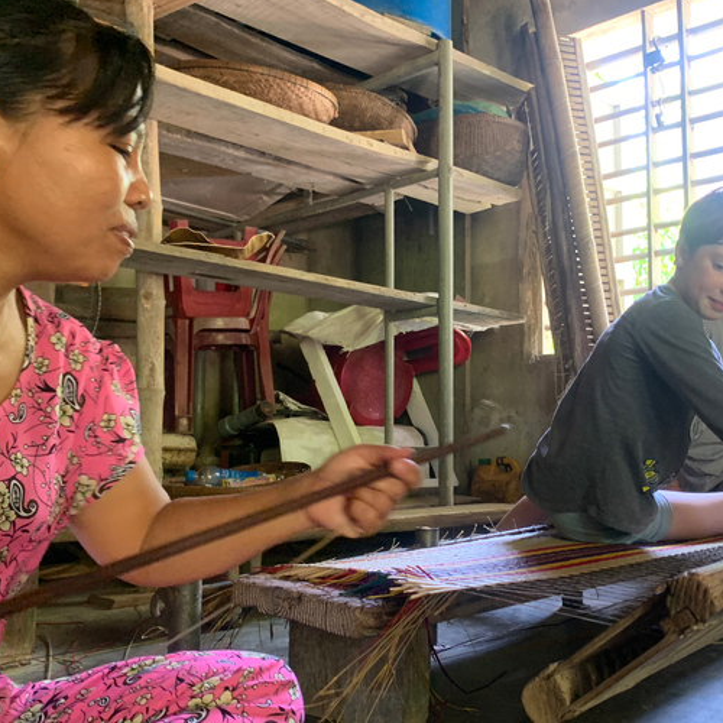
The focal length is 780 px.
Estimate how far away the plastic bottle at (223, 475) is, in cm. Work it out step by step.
Edge pixels: (185, 475), (261, 475)
Actual span ≈ 30.3 cm
Span in the image = 261 - 185 = 76 px
Depth = focal length * actual span / span in the image = 780 * 30.3 / 76 = 311.0 cm
